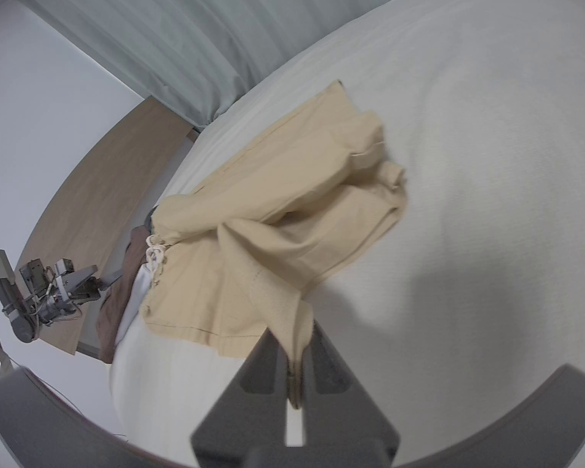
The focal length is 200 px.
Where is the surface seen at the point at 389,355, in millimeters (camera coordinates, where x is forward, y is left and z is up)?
(86, -48, -62)

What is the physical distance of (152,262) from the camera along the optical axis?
0.365m

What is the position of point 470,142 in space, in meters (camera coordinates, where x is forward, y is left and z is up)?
(0.095, -0.120, 0.058)

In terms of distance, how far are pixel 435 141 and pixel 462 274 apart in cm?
9.6

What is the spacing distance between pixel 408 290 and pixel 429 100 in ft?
0.537

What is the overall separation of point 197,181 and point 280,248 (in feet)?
1.651

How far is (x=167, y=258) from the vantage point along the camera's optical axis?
0.352 m

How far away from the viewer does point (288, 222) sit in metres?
0.146

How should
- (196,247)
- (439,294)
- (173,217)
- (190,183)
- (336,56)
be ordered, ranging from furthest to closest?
(190,183) → (336,56) → (196,247) → (173,217) → (439,294)

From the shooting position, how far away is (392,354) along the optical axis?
0.281 ft

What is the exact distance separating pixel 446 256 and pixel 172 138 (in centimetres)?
144.4

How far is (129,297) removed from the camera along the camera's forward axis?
15.91 inches

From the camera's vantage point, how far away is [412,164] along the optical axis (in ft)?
0.397

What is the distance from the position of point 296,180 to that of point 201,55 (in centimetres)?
127.6

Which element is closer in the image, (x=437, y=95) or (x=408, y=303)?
(x=408, y=303)

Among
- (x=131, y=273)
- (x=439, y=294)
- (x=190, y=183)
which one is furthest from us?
(x=190, y=183)

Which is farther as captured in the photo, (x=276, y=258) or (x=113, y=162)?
(x=113, y=162)

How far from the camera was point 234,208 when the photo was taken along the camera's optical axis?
145 mm

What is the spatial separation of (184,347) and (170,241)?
0.622 feet

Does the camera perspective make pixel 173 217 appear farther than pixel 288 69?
No

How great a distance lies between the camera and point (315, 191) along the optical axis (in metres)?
0.122

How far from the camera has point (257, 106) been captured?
54.1cm

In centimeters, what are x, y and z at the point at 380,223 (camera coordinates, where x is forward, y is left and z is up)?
(11.9, -5.6, 0.6)
